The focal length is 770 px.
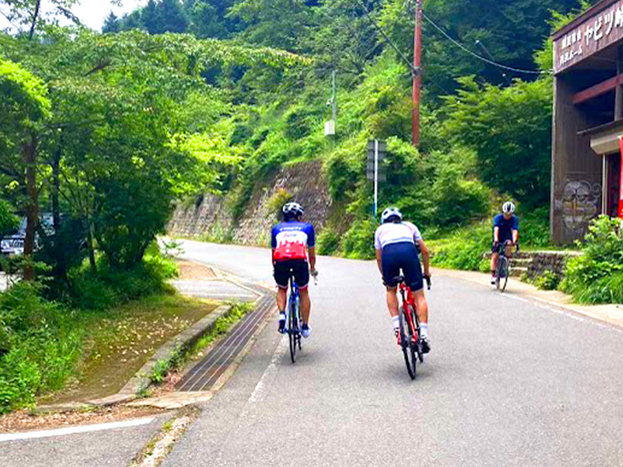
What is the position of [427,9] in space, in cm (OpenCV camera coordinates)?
(547, -1060, 3610)

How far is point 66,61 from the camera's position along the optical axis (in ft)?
33.6

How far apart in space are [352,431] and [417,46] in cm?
2543

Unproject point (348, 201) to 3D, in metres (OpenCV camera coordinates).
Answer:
(1.76, -1.52, 35.99)

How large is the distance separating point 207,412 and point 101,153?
5.77m

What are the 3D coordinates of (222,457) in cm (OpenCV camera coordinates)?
(-59, 148, 509)

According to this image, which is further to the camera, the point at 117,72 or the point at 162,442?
the point at 117,72

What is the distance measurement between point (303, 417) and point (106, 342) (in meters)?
4.36

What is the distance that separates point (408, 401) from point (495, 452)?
1.50m

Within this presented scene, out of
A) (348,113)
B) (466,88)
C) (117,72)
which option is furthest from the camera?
(348,113)

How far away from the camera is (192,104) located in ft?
43.4

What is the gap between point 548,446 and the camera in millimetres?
5212

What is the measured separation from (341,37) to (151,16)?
21.3 m

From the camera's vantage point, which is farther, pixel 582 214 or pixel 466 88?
pixel 466 88

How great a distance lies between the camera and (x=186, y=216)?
2229 inches

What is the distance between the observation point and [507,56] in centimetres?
3436

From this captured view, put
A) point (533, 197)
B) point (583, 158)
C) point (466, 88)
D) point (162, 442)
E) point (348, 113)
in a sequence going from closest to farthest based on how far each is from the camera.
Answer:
point (162, 442) < point (583, 158) < point (533, 197) < point (466, 88) < point (348, 113)

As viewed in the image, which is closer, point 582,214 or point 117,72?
point 117,72

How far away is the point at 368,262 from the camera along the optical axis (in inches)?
1100

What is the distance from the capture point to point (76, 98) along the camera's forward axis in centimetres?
964

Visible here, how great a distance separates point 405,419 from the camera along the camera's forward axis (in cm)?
594

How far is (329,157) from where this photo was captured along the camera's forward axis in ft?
117

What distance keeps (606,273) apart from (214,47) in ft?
26.5
